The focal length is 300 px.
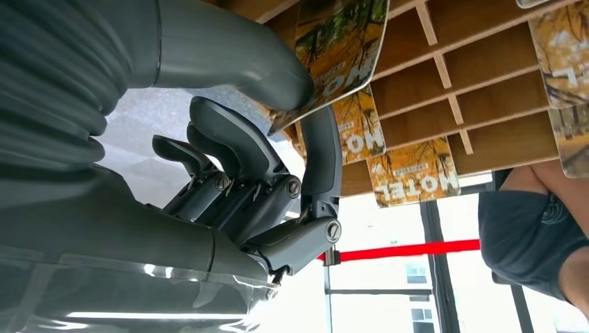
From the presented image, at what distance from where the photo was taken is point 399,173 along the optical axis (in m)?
0.163

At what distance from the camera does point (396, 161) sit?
16.3 cm

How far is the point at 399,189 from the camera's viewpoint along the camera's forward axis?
0.534 ft

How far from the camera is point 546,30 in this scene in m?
0.109

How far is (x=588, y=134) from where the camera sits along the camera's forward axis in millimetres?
120

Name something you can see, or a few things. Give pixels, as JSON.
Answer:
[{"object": "rack", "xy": [486, 83]}]
